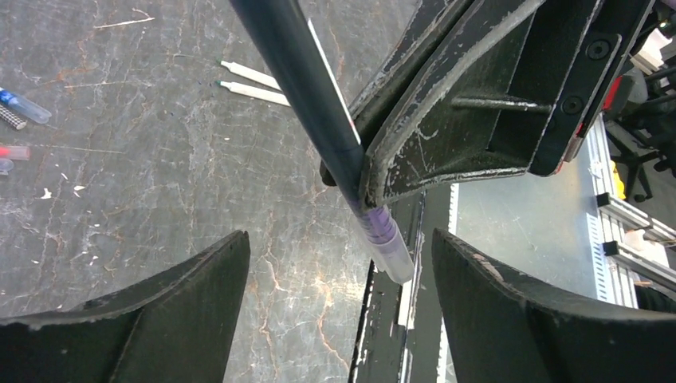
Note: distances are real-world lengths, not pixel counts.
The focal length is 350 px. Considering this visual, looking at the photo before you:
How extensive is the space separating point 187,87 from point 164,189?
0.452ft

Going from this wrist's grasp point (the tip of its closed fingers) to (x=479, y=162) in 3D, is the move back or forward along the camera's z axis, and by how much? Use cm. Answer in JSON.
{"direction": "back", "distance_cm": 3.2}

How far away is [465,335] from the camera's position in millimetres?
102

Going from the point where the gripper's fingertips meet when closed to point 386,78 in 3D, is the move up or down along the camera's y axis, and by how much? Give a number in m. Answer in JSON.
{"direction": "up", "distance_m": 0.048}

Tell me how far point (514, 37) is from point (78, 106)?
42.5cm

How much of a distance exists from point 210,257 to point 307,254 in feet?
1.032

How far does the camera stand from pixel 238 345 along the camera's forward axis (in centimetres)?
35.1

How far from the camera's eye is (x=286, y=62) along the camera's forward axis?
0.199 feet

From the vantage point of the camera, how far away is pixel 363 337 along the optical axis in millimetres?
412

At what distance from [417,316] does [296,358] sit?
0.168 m

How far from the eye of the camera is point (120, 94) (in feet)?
1.270

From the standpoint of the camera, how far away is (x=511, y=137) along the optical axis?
125mm

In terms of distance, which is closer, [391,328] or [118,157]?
[118,157]

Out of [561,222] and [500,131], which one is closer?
[500,131]

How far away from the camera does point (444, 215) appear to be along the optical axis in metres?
0.533

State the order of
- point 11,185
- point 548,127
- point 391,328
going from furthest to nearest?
point 391,328, point 11,185, point 548,127

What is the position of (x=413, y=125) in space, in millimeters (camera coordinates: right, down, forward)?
(17, -16, 83)

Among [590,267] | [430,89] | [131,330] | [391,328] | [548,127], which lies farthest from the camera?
[590,267]

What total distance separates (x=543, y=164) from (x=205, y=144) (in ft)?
1.224

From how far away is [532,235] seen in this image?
1.987 ft

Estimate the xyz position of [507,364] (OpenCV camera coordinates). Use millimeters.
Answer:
(37, 38, 76)

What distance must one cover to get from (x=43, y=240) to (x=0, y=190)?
0.059 metres

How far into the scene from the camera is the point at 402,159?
8.6 centimetres

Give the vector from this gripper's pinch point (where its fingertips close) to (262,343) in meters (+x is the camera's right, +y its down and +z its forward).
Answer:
(-0.083, 0.140, 0.212)

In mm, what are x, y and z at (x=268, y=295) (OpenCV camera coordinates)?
(-83, 114, 381)

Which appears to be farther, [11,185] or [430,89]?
[11,185]

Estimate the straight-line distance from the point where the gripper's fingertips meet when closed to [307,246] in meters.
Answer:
0.279
